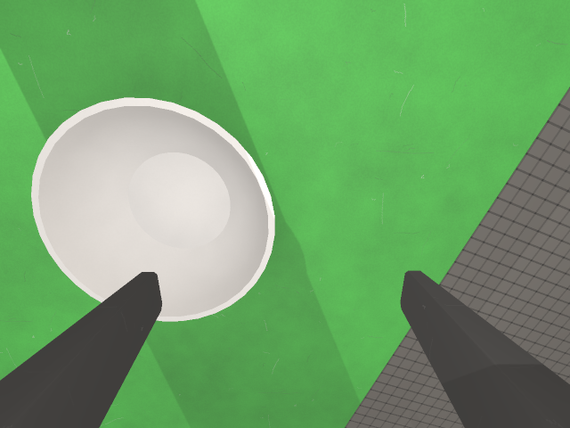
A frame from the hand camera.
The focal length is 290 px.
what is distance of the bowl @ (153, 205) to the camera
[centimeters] 16.3
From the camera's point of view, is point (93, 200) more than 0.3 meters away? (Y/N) N
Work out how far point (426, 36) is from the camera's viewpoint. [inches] 5.5
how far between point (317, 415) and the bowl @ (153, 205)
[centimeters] 20.5
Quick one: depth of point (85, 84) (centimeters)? 14.5
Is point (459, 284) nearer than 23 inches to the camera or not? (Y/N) N
